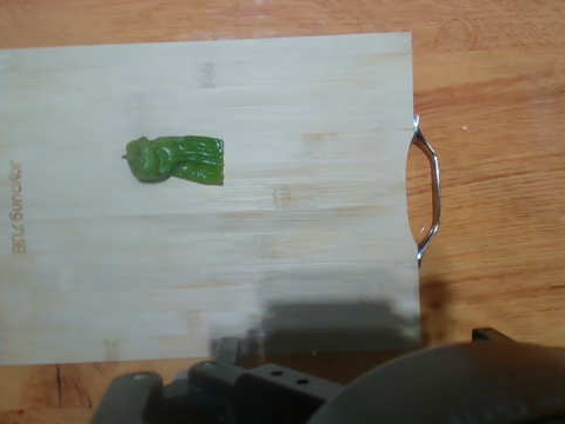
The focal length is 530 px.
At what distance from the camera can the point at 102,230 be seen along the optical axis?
15.97 inches

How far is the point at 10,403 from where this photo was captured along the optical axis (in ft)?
1.382

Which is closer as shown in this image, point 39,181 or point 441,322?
point 39,181

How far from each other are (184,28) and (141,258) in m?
0.184

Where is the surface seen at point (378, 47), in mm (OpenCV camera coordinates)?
(74, -126, 414)

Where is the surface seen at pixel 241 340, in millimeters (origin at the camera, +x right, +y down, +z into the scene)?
(-32, 101, 414)

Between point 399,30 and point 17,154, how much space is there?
313 mm

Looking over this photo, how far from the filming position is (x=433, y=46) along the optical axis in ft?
1.404

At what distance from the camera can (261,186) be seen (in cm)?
41.0

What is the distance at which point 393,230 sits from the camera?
1.366ft

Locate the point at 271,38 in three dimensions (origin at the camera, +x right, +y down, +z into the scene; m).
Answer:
(-0.009, -0.138, 0.424)

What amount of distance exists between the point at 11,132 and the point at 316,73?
0.781 ft

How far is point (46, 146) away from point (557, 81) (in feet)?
1.319

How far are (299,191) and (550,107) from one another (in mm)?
210

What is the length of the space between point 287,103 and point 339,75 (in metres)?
0.045

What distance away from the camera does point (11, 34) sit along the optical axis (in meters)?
0.416

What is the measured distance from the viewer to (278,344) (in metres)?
0.415

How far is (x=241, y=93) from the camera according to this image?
40.9 centimetres

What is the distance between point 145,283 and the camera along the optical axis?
40.9cm
